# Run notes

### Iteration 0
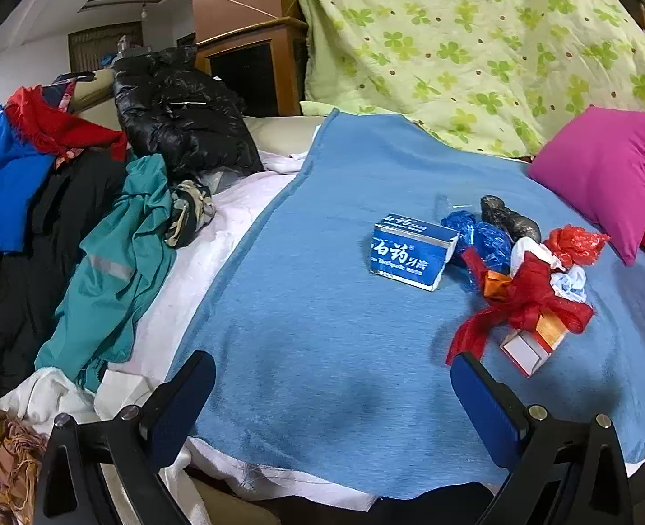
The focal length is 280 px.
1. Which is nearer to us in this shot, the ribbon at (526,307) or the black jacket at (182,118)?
The ribbon
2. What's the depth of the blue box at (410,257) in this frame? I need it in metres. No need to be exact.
Approx. 0.29 metres

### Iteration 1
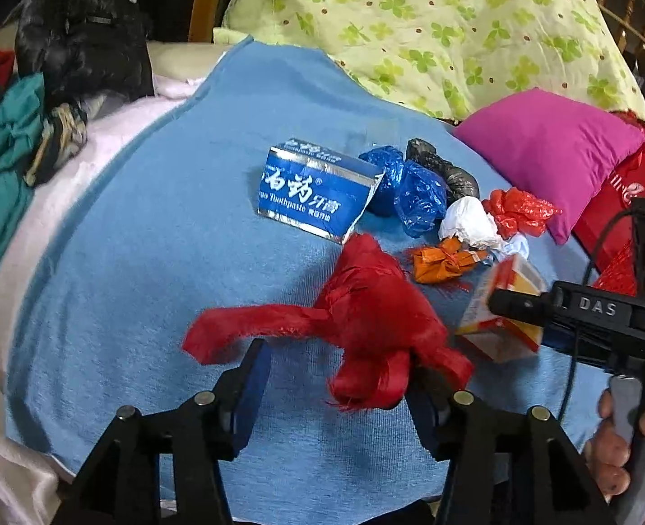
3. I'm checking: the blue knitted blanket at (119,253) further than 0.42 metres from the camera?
Nope
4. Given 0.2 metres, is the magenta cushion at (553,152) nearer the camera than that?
Nope
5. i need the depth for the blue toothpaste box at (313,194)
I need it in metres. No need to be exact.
Approx. 0.21 metres
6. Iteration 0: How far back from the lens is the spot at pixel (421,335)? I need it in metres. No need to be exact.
Approx. 0.25 metres
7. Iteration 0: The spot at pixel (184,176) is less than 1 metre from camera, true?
Yep

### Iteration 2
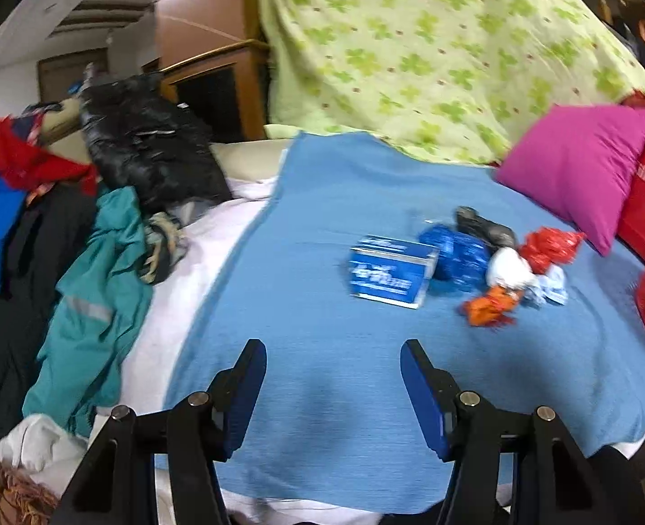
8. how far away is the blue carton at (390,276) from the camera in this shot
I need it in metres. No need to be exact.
Approx. 0.30 metres
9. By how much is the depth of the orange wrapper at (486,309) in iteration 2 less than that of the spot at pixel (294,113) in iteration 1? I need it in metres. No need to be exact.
0.15 metres
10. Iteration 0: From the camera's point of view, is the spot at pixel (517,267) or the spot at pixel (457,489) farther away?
The spot at pixel (517,267)
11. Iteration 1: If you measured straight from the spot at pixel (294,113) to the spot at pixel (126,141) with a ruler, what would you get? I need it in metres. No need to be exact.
Approx. 0.26 metres
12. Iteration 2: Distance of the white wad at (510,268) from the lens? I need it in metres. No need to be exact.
Approx. 0.27 metres
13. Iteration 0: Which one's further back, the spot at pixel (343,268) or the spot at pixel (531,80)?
The spot at pixel (531,80)
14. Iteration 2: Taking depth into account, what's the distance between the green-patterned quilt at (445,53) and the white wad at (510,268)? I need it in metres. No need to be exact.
Approx. 0.99 metres
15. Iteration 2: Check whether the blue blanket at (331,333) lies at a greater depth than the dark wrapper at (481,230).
Nope
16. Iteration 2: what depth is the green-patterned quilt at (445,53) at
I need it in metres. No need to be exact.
Approx. 0.77 metres
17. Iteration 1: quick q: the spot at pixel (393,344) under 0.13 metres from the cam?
Yep
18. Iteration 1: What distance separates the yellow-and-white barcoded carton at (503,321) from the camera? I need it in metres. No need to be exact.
Approx. 0.16 metres
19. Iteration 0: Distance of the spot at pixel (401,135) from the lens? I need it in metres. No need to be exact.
Approx. 0.63 metres
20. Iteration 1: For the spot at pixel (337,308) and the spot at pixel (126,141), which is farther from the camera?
The spot at pixel (126,141)
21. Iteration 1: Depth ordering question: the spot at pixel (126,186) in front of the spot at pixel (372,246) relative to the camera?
Nope
